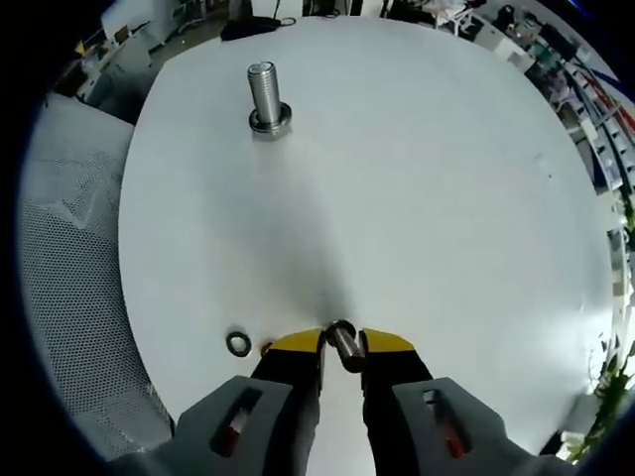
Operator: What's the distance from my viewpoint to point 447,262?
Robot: 14.5 cm
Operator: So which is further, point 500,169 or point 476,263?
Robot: Point 500,169
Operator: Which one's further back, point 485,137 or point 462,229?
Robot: Point 485,137
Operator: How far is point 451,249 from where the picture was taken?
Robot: 14.7 cm
